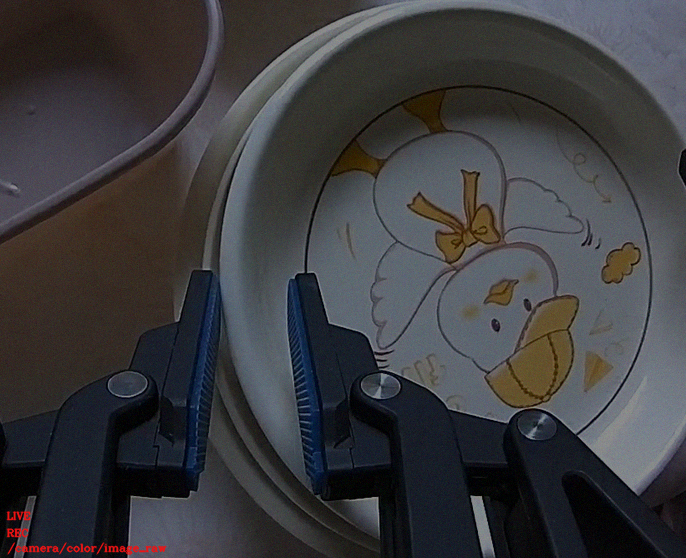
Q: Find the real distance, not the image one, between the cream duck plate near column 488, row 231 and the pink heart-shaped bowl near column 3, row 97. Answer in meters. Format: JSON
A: {"answer_m": 0.198}
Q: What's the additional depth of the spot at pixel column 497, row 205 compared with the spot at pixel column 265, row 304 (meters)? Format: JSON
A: {"answer_m": 0.033}
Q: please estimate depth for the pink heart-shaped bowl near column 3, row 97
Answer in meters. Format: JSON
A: {"answer_m": 0.171}
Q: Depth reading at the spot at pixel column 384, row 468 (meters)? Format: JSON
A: {"answer_m": 0.075}
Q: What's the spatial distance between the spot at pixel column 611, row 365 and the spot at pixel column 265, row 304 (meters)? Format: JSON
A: {"answer_m": 0.119}
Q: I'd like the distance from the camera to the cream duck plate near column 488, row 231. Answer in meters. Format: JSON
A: {"answer_m": 0.158}
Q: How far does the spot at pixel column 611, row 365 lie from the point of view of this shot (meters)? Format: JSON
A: {"answer_m": 0.159}
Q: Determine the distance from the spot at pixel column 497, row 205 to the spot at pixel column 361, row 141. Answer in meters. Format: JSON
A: {"answer_m": 0.049}
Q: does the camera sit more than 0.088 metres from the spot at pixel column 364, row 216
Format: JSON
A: {"answer": true}
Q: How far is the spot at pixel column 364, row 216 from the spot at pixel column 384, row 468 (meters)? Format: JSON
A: {"answer_m": 0.088}
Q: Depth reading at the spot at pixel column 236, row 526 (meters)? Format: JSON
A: {"answer_m": 0.162}
